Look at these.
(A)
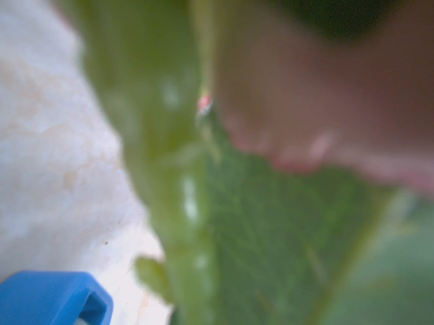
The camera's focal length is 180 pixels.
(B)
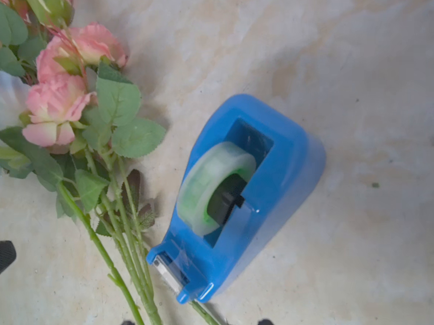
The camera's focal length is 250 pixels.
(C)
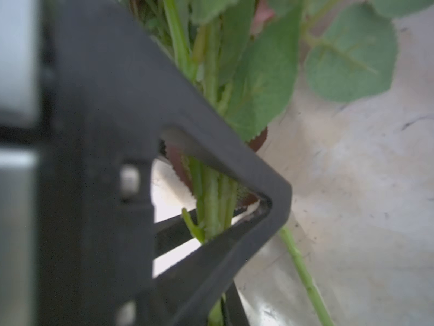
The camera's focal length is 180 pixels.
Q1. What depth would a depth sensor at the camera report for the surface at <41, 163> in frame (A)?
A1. 5.7 in

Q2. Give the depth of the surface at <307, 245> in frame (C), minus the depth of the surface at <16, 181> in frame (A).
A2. -1.4 in

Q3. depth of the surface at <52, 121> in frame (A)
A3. 6.2 in

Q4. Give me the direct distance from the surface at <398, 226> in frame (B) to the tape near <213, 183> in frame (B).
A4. 3.8 in

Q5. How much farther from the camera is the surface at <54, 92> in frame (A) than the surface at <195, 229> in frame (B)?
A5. 1.4 in

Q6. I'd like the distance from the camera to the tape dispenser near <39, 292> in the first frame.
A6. 4.2 in

